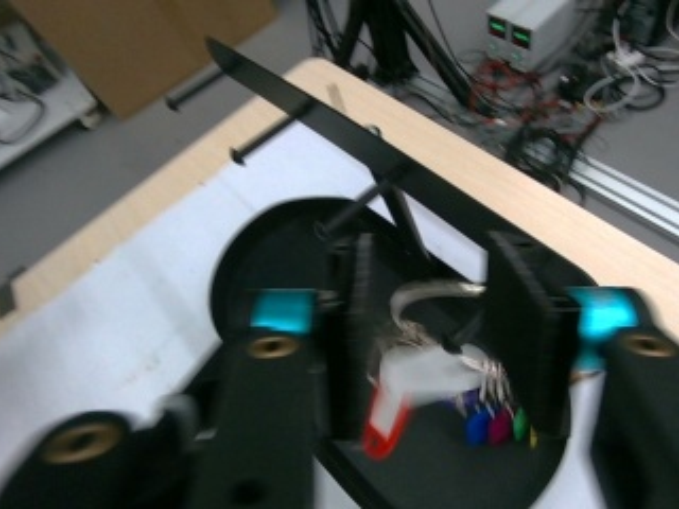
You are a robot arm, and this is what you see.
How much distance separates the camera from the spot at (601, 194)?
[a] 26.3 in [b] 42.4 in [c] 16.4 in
b
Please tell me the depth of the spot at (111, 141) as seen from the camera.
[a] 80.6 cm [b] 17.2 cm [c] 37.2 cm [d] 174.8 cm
d
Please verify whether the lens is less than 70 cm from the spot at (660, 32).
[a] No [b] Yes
a
